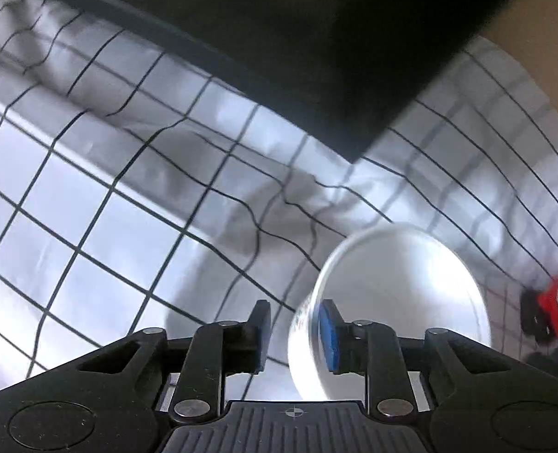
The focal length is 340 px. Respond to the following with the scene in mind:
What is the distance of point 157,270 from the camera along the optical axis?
0.18 m

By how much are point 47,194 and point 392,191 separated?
0.865 feet

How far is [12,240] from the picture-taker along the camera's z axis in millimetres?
155

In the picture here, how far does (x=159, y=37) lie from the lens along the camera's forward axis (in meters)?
0.18

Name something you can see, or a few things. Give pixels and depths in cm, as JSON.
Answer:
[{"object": "gridded worktop", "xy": [62, 206], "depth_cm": 16.8}, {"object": "white bowl", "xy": [402, 303], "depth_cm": 20.1}]

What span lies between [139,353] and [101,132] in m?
0.16

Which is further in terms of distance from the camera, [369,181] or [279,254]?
[369,181]

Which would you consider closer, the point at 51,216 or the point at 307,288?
the point at 51,216

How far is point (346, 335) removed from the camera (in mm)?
104

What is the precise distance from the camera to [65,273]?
0.534 ft

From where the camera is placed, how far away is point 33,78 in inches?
7.26

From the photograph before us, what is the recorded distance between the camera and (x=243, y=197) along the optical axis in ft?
0.72

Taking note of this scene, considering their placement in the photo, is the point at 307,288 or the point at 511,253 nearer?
the point at 307,288

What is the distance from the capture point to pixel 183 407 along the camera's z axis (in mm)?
60

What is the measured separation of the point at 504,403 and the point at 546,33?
306mm

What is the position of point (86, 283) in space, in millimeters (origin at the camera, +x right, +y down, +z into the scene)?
(-107, 32, 165)

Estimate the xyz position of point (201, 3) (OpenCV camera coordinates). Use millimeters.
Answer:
(-44, -120, 153)

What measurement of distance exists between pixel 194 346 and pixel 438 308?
0.554 ft
